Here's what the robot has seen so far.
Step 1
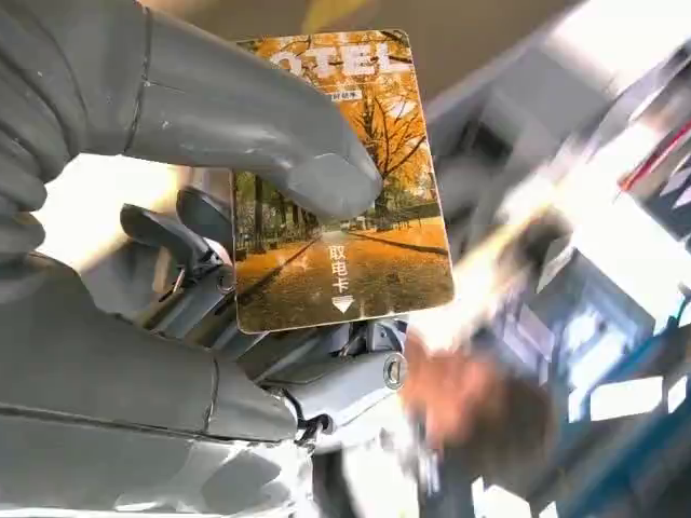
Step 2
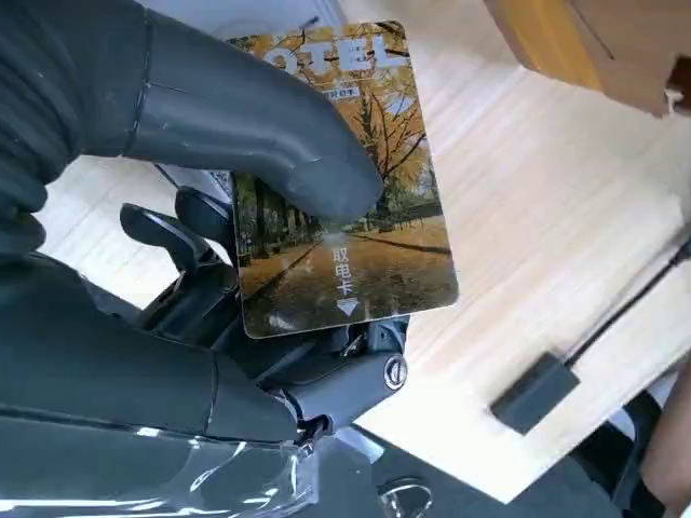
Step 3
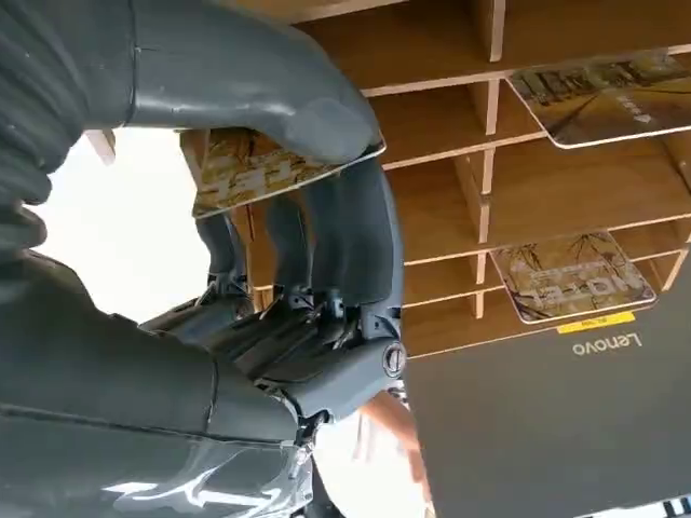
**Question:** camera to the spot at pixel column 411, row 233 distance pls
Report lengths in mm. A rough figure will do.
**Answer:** 203 mm.

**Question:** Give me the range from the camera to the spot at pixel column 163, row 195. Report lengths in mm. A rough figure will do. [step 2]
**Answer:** 269 mm.

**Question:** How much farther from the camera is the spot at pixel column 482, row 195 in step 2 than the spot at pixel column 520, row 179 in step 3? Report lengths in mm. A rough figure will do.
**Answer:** 152 mm.

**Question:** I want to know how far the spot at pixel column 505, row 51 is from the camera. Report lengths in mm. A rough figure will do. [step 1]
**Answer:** 311 mm.

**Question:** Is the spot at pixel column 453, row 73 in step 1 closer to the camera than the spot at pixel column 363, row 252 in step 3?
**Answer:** No.

